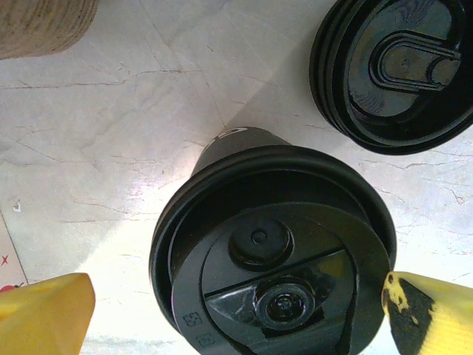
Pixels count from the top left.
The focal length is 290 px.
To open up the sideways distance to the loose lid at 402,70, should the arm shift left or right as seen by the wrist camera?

left

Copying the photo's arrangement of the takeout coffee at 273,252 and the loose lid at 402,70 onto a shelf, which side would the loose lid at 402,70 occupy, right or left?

right

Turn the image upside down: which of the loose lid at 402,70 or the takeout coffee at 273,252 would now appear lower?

the loose lid

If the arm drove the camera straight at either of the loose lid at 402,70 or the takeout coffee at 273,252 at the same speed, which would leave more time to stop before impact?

the loose lid

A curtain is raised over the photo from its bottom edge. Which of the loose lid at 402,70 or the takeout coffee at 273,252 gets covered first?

the takeout coffee

